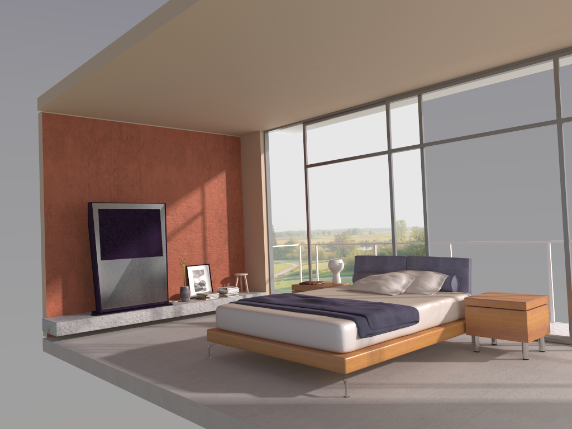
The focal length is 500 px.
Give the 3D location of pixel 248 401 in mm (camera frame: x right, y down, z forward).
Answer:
(-297, 1475, 3900)

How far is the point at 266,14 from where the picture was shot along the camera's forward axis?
4.16m

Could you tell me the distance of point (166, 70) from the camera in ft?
18.0

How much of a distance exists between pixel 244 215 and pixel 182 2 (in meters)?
5.48

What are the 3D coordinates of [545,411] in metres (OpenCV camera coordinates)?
(1.81, 1.38, 3.46)

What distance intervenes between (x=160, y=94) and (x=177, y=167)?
2.16 metres

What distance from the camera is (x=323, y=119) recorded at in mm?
7934

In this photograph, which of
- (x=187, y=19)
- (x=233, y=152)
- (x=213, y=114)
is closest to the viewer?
(x=187, y=19)

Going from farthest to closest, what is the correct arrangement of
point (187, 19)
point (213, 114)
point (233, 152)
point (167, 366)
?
point (233, 152), point (213, 114), point (167, 366), point (187, 19)

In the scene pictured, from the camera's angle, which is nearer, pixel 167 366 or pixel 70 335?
pixel 167 366

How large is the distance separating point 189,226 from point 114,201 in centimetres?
137

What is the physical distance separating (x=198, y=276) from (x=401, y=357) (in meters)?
4.39

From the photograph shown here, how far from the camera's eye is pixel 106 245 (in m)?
7.04

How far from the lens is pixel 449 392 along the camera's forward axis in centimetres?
393

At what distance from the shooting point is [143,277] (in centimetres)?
737

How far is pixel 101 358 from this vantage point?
18.0ft

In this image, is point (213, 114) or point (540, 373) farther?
point (213, 114)

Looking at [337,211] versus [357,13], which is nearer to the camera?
[357,13]

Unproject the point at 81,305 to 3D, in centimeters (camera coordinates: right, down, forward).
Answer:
(-297, 132, 719)

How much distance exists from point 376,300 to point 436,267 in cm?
118

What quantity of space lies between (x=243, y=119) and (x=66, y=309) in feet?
12.7

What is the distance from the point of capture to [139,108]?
7.01 meters

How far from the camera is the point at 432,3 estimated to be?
4.09m
